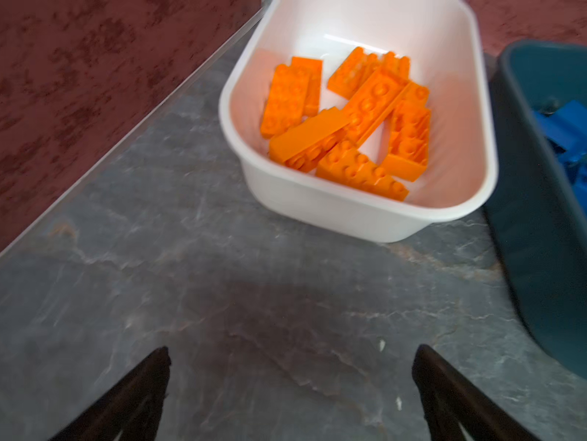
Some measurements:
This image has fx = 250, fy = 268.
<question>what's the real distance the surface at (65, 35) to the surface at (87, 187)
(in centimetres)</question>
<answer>Roughly 10.8 cm</answer>
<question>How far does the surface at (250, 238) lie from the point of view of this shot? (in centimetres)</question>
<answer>Roughly 17.9 cm</answer>
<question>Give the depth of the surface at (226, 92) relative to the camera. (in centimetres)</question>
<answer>Roughly 14.3 cm</answer>
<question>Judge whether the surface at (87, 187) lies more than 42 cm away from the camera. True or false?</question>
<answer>False</answer>
